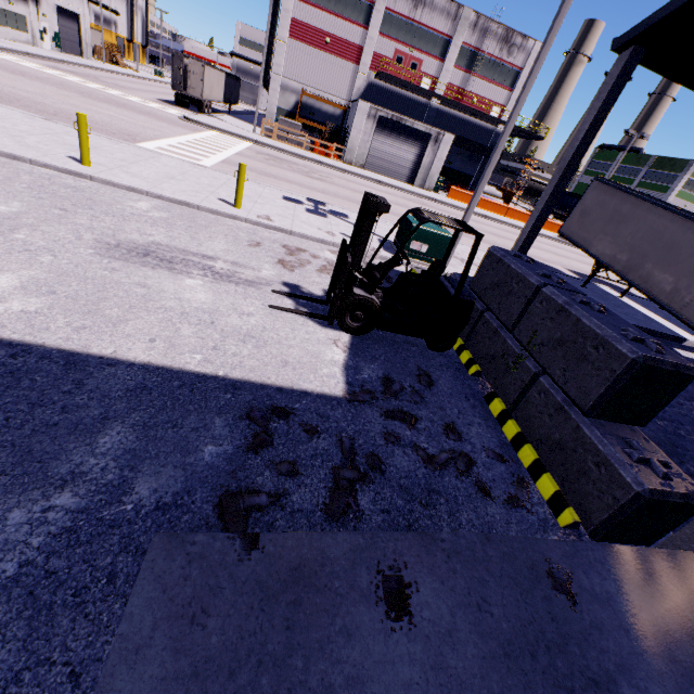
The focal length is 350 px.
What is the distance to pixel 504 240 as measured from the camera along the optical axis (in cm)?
2297

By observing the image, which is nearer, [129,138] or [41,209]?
[41,209]

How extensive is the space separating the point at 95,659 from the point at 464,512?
3218 mm

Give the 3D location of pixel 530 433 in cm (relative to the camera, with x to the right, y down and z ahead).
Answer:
(269, 126, 507)

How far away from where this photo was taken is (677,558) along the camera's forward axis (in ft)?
11.6

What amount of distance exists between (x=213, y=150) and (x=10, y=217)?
1489 cm

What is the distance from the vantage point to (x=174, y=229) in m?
7.75

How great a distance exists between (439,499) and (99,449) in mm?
3377

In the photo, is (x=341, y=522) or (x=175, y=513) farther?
(x=341, y=522)

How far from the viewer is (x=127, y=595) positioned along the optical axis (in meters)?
2.34

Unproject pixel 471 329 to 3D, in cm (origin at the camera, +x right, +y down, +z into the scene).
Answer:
(255, -37, 712)

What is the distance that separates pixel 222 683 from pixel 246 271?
20.5 feet

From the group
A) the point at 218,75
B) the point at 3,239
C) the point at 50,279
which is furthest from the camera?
the point at 218,75

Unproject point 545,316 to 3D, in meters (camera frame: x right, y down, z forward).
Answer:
(3.00, -0.47, 5.24)

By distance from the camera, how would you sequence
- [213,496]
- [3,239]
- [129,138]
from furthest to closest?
[129,138] → [3,239] → [213,496]

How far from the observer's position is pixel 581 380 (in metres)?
4.45

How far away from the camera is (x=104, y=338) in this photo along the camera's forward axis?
428 cm

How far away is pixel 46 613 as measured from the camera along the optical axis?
7.07ft

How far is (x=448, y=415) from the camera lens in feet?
16.6

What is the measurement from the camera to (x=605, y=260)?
1477 centimetres

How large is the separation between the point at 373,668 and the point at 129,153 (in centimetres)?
1466

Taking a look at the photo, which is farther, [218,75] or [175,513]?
[218,75]

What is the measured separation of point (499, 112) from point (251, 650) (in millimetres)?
47254
